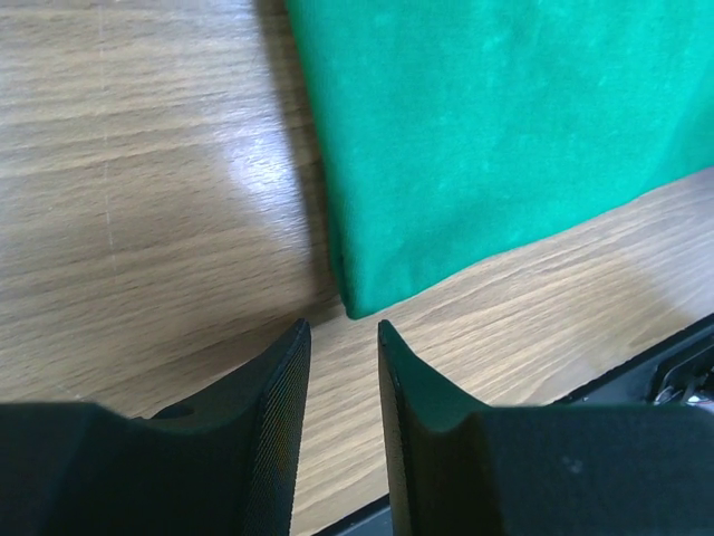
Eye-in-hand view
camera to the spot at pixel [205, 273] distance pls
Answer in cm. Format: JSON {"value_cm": 12.6}
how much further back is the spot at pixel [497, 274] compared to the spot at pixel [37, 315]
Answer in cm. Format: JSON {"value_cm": 8.7}
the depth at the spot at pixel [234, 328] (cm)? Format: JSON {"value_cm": 13.9}
